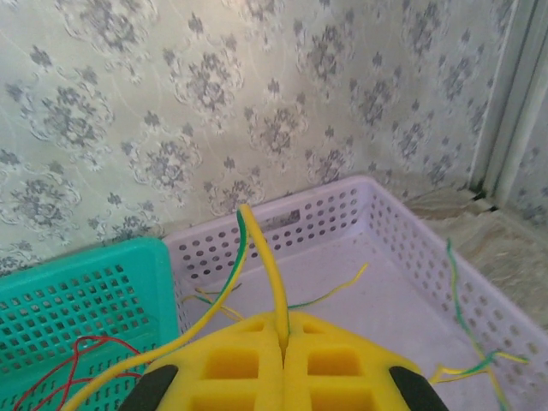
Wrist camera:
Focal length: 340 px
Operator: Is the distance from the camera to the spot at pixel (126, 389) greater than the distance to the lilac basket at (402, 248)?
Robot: Nope.
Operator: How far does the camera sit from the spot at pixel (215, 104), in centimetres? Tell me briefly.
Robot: Roughly 30.8cm.
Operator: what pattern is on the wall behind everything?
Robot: grey flowers on a pale background
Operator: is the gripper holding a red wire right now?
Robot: no, the wire it's holding is yellow and green.
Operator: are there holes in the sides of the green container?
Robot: yes, lots of them
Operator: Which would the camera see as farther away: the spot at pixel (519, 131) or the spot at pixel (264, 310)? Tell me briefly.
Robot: Probably the spot at pixel (519, 131).
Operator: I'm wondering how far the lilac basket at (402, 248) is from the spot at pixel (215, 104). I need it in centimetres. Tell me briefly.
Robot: Just about 24.6cm.
